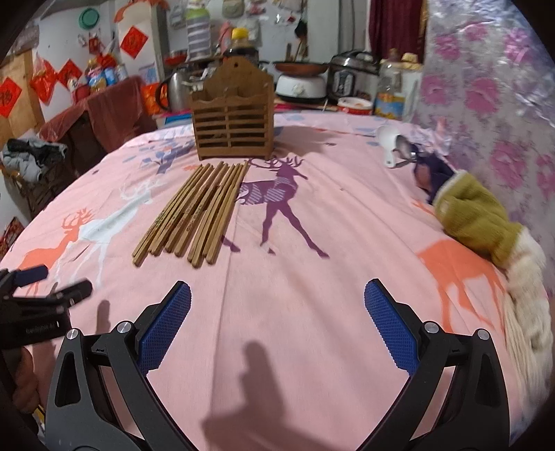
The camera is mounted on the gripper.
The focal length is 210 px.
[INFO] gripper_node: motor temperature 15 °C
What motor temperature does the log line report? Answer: The log line reports a motor temperature of 15 °C.
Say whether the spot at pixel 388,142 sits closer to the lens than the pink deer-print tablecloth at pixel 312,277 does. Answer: no
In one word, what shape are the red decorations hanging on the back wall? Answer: Diamond
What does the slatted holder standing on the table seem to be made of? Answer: It seems to be made of brown wood.
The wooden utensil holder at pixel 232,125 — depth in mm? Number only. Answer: 347
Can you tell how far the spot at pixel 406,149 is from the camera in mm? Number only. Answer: 394
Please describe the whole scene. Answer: A table covered with a pink, animal-patterned cloth has a group of thin sticks lying on it and a brown slatted holder standing behind them. Black gripper parts reach in from the bottom of the view. The background is cluttered with kitchen items, red wall decorations and a floral curtain on the right.
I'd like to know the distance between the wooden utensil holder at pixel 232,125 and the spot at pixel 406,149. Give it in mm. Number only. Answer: 368
